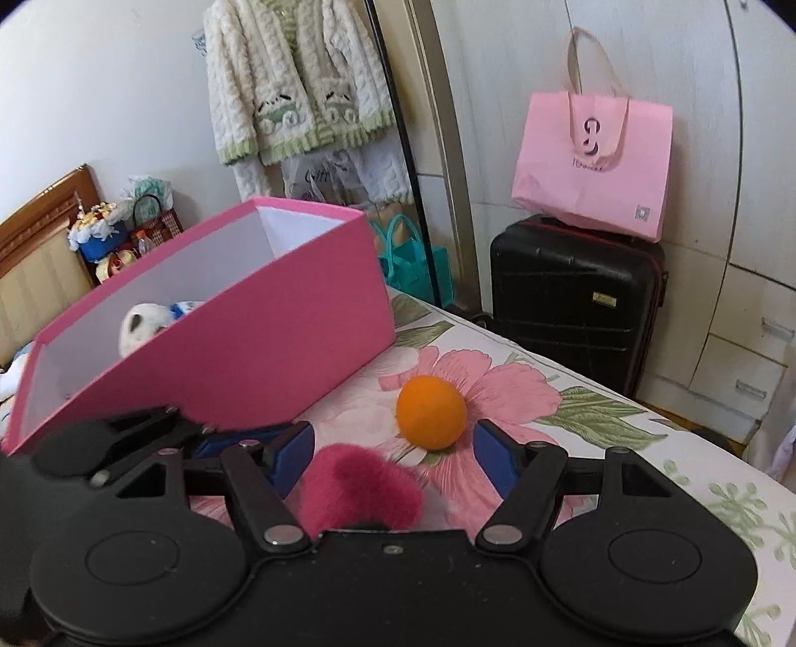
Is it the bedspread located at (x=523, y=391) or the colourful bag located at (x=592, y=164) that's farther from the camera? Reply in plain English.
Answer:
Farther: the colourful bag
Is it the black case or the pink box located at (x=297, y=311) that's farther from the camera? Reply in plain English.
Answer:
Farther: the black case
Could you tell me the width of the orange ball, in cm? Reply in plain English.
Answer:
I'd put it at 4.0 centimetres.
What distance is the orange ball from the camera at, in cm? Reply in plain English.
Answer:
Estimated at 19.6 centimetres.
Between the pink box located at (x=297, y=311) and the black case located at (x=578, y=297), what's the distance, in cm? Reply in plain English.
Answer:
Looks like 57.3 centimetres.
